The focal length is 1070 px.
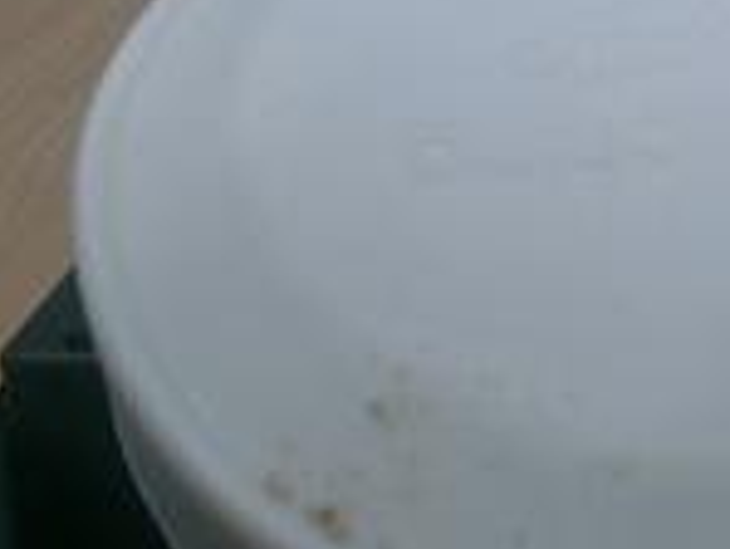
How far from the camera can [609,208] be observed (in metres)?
0.07

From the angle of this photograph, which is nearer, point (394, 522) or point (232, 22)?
point (394, 522)

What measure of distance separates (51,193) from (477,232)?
0.18 m

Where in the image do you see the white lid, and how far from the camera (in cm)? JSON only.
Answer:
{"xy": [688, 257], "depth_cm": 6.9}

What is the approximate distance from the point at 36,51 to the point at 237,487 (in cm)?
23.2

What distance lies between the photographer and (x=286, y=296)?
6.8cm

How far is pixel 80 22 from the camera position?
0.28 metres

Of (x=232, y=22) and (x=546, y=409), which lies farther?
(x=232, y=22)

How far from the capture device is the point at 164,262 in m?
0.07

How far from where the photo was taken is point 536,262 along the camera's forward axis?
0.07 metres

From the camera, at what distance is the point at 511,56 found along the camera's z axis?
8.2 centimetres

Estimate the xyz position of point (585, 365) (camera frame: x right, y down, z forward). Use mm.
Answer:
(13, 5, 64)

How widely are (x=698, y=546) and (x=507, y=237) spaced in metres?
0.02

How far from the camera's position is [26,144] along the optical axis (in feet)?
0.82

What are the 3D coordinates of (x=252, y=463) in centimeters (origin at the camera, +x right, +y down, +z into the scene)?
(-0.6, 1.1, 6.2)

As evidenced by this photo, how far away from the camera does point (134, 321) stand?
0.223 ft
